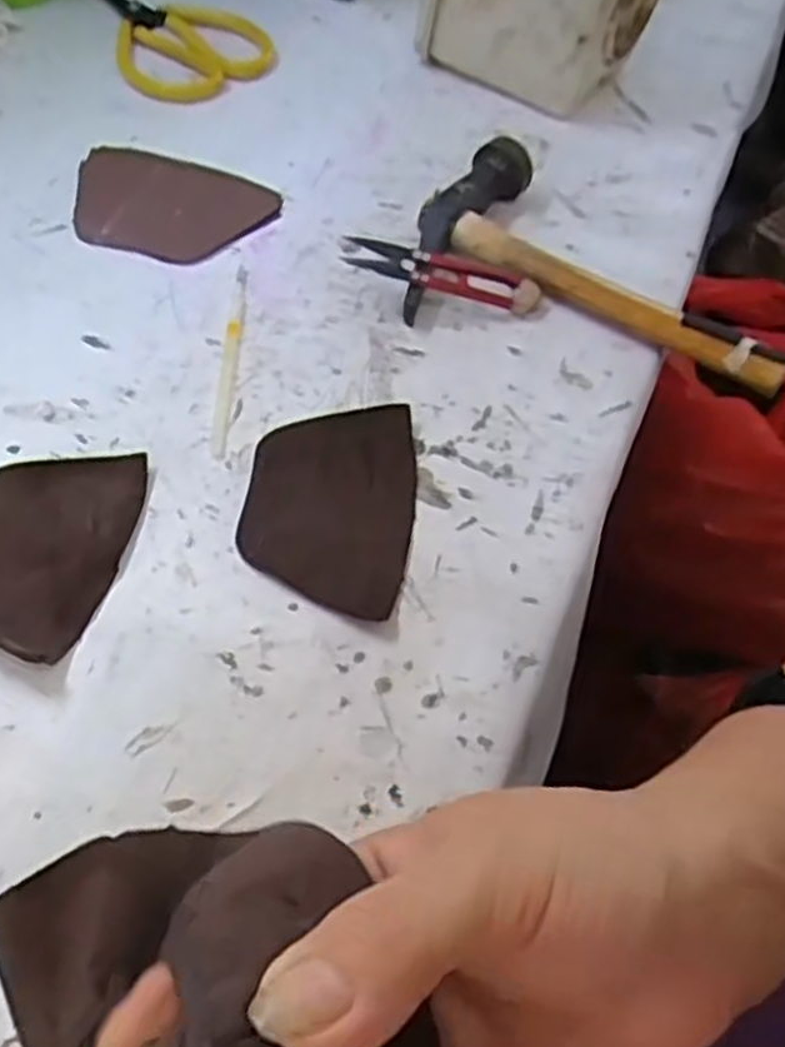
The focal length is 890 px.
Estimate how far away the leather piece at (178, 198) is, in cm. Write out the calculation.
Opposite edges: (78, 168), (279, 216)
Actual size across the view ≈ 11.9 cm
Size in pixels = √((279 - 78)² + (216 - 168)²) = 207 px
Distance from the camera = focal length × actual size / size in pixels = 890 × 11.9 / 207 = 51.2 cm
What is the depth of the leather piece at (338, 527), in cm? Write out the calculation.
Opposite edges: (363, 408), (361, 623)
Actual size across the view ≈ 9.3 cm
Size in pixels = √((363 - 361)² + (623 - 408)²) = 215 px
Distance from the camera = focal length × actual size / size in pixels = 890 × 9.3 / 215 = 38.5 cm
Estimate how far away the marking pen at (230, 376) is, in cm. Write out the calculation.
Opposite edges: (243, 268), (217, 459)
Actual size across the view ≈ 9.6 cm
Size in pixels = √((243 - 217)² + (459 - 268)²) = 193 px
Distance from the camera = focal length × actual size / size in pixels = 890 × 9.6 / 193 = 44.3 cm
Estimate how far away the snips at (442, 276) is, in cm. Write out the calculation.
Opposite edges: (344, 257), (540, 299)
Actual size across the view ≈ 10.4 cm
Size in pixels = √((540 - 344)² + (299 - 257)²) = 200 px
Distance from the camera = focal length × actual size / size in pixels = 890 × 10.4 / 200 = 46.3 cm
